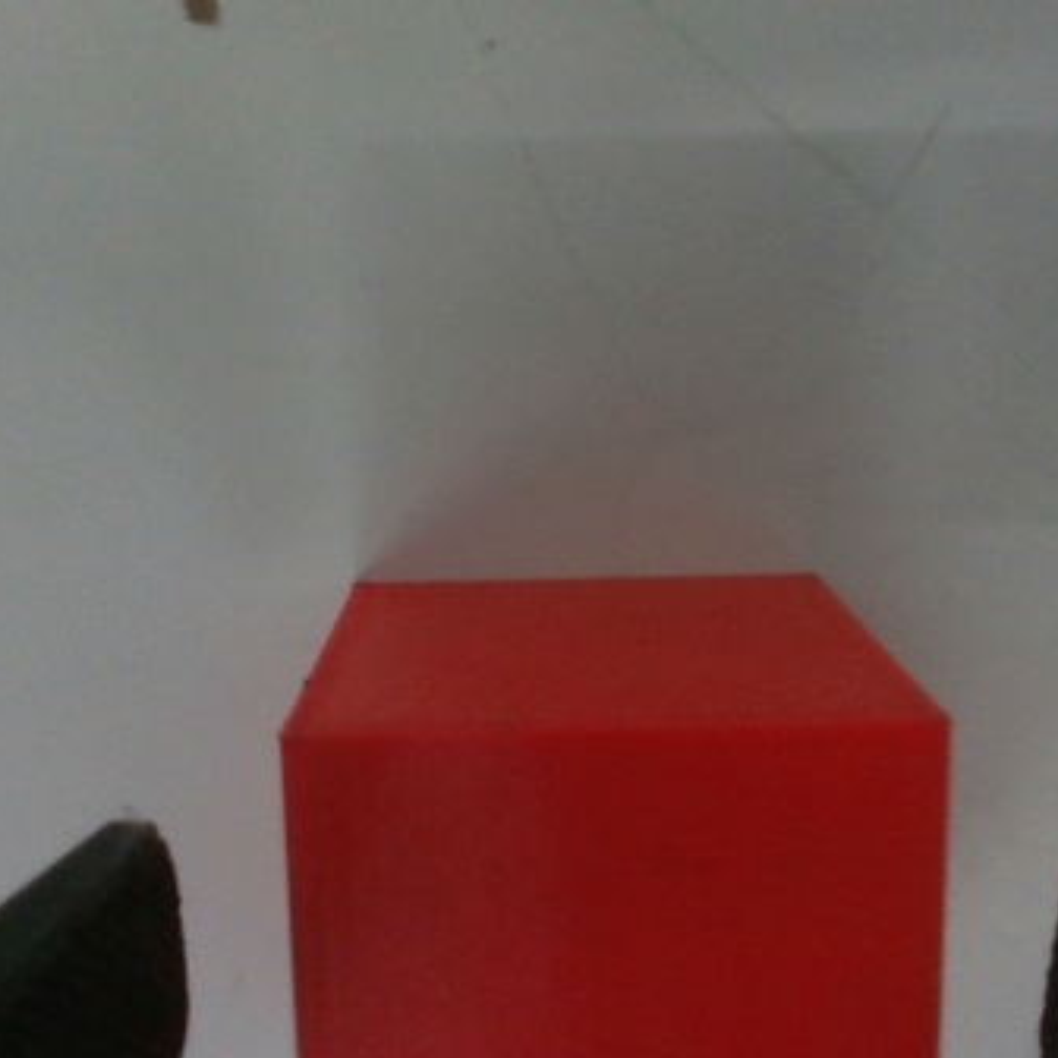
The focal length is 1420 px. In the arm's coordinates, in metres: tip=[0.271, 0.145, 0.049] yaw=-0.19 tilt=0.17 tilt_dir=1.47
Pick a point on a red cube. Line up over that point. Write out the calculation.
Red cube: at (615, 836)
Spot straight below the gripper: (615, 944)
Gap right in the picture ≈ -0.001 m
Gap up in the picture ≈ 0.012 m
Picture right, in the arm's axes = (cos(yaw), sin(yaw)) = (cos(-0.19), sin(-0.19)) = (0.982, -0.189)
Picture up, in the arm's axes = (-sin(yaw), cos(yaw)) = (0.189, 0.982)
Move = gap right × picture right + gap up × picture up = -0.001 × (0.982, -0.189) + 0.012 × (0.189, 0.982) = (0.001, 0.012) m
Goal = tip + move = (0.271, 0.145) + (0.001, 0.012) = (0.272, 0.157) m
Distance to move = √(0.001² + 0.012²) = 0.012 m
Lined up to begin with (within 0.02 m)? 0.012 < 0.02, so yes
